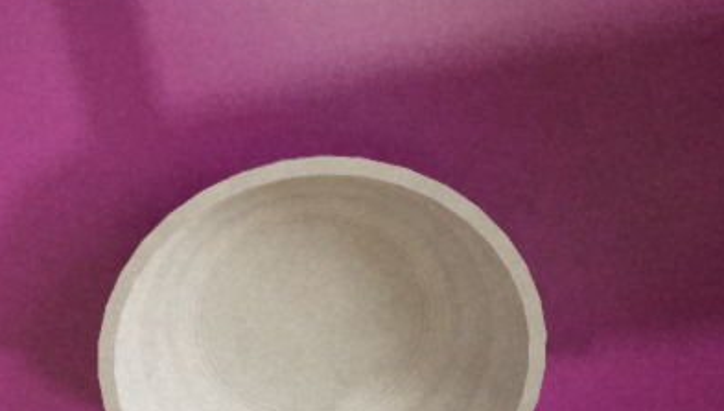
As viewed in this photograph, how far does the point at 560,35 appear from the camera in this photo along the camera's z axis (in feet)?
0.587

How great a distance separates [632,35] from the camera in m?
0.181

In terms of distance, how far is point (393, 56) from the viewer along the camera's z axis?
0.176m

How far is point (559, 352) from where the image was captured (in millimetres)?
203

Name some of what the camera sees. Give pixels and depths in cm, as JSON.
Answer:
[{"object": "bowl", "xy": [321, 352], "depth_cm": 19.1}, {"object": "bin", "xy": [174, 32], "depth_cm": 16.8}]

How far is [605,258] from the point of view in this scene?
19.7cm

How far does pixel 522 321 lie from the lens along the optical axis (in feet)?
0.568
